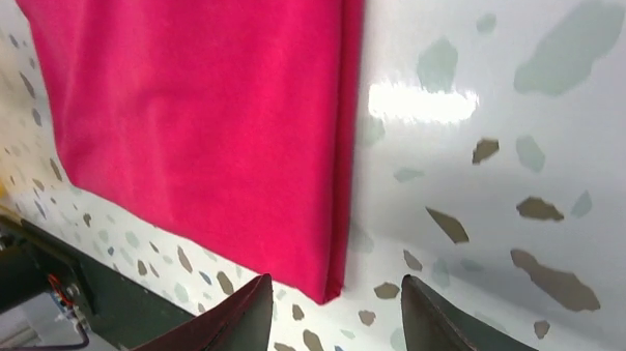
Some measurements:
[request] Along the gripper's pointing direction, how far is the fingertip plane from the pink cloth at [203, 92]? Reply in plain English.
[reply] Something like 7.1 centimeters.
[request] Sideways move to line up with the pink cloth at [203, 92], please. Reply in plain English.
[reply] I'd say 5.5 centimeters left.
